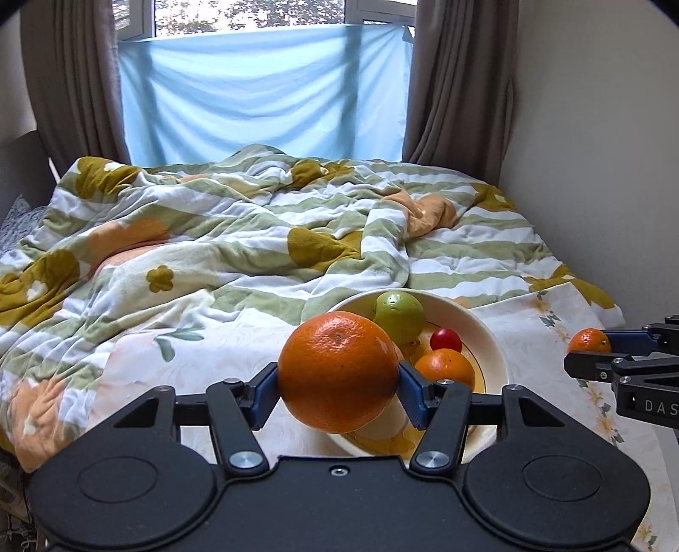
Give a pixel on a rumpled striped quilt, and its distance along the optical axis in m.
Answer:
(255,237), 0.691 m

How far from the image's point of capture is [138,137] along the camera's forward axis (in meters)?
1.09

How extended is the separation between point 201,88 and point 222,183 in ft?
2.07

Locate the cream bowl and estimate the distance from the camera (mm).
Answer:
[488, 339], 295 mm

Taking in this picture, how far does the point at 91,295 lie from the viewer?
58.8 centimetres

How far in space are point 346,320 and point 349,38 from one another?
1.38m

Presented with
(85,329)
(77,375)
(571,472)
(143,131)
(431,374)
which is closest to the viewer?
(571,472)

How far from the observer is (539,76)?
77.9 cm

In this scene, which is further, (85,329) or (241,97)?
(241,97)

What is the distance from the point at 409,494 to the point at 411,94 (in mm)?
1387

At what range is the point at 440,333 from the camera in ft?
0.98

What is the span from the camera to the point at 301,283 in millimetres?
655

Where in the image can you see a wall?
(594, 148)

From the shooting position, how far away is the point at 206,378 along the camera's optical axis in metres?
0.28

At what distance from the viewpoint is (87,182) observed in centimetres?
69.7

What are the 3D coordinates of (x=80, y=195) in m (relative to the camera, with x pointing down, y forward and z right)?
(-0.313, 0.699, -0.802)

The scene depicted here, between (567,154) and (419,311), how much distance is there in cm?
96.8

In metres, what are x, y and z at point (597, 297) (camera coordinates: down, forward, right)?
(0.002, 0.508, 0.550)

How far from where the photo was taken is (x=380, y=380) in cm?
11.8
